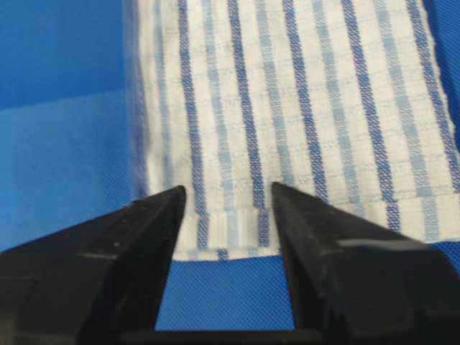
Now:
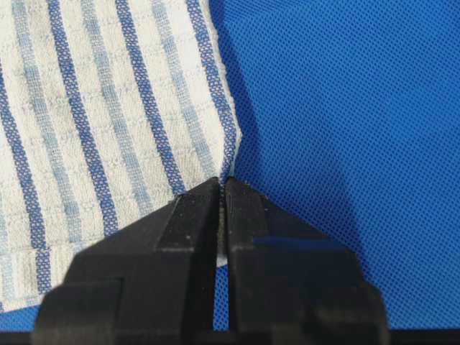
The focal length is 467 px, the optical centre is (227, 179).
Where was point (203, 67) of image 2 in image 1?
[421, 67]
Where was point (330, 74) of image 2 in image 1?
out of view
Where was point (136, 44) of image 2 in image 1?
[359, 43]
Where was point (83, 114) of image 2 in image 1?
[310, 100]
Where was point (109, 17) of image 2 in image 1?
[337, 22]
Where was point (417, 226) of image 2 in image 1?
out of view
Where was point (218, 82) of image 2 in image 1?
[433, 80]
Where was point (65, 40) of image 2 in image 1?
[298, 42]
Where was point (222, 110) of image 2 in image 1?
[437, 103]
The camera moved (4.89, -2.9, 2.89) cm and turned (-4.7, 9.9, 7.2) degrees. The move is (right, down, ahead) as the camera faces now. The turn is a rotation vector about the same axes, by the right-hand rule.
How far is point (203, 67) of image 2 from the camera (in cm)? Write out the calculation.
Match in image 1: (421, 67)
Lens distortion: small
With the camera's turn undone = (421, 67) rotated by (4.7, -9.9, -7.2) degrees = (318, 15)
Shift in x = 318 - 203 = 115 px
Pixels from centre = 318 - 227 = 91 px
Depth = (focal length * move right - pixels from centre * move ahead) / shift = (467 * 4.89 - 91 * 2.89) / 115 = (2283.63 - 262.99) / 115 = 2020.64 / 115 = 17.6 cm
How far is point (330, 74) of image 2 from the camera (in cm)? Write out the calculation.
Match in image 1: out of view, so can't triangulate
Depth by eye: about 17.8 cm
